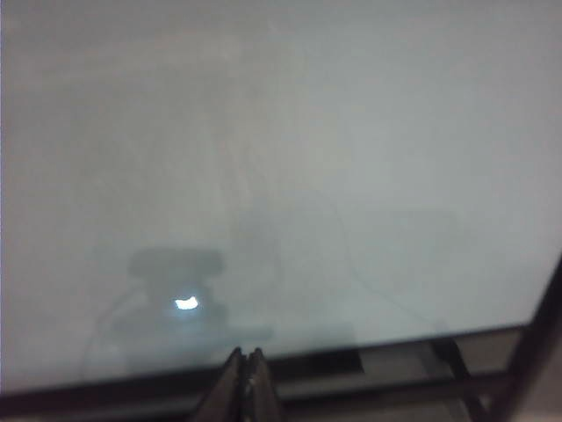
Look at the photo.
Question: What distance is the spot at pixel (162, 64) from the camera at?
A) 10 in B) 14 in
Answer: A

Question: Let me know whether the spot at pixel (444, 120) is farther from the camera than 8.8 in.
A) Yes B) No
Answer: A

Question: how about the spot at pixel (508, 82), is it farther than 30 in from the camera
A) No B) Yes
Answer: A

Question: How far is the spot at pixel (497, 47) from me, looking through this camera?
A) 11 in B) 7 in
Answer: A

